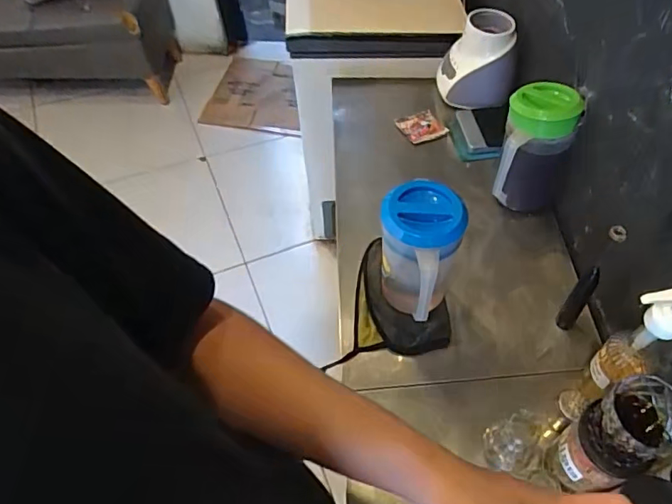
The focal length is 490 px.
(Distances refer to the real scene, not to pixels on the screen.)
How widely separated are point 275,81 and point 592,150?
6.018ft

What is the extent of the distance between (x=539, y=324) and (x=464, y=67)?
0.624m

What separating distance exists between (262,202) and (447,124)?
3.710 feet

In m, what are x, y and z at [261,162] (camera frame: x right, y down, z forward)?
(-0.288, -0.366, 2.096)

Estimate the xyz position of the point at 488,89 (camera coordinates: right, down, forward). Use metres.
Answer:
(0.351, -0.374, 1.088)

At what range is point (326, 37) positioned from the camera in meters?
1.248

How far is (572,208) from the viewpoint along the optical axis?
85.3 cm

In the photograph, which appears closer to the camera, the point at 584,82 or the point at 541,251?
the point at 584,82

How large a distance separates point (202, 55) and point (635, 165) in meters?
2.283

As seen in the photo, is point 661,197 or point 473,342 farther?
point 473,342

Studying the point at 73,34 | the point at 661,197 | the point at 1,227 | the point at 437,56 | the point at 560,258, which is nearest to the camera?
the point at 1,227

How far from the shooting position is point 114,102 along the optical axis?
84.89 inches

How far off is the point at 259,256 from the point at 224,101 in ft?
2.659

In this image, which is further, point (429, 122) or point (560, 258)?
point (429, 122)

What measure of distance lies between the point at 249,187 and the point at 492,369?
1.530 meters

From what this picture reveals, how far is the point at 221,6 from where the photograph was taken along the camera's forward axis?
246.1 cm

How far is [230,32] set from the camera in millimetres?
2585

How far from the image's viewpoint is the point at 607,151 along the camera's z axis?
730 millimetres

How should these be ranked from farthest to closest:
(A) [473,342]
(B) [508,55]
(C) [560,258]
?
(B) [508,55], (C) [560,258], (A) [473,342]

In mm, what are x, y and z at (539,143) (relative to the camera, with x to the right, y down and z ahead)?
(357, -190, 816)

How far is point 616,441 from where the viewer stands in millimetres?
509

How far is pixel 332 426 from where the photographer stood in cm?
37.4

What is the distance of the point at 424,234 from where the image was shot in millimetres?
693
